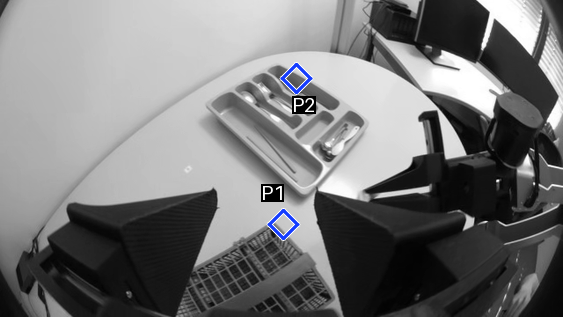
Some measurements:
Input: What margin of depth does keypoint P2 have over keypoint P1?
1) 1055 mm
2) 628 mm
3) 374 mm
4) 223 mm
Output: 4) 223 mm
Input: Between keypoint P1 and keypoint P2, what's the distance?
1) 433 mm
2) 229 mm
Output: 1) 433 mm
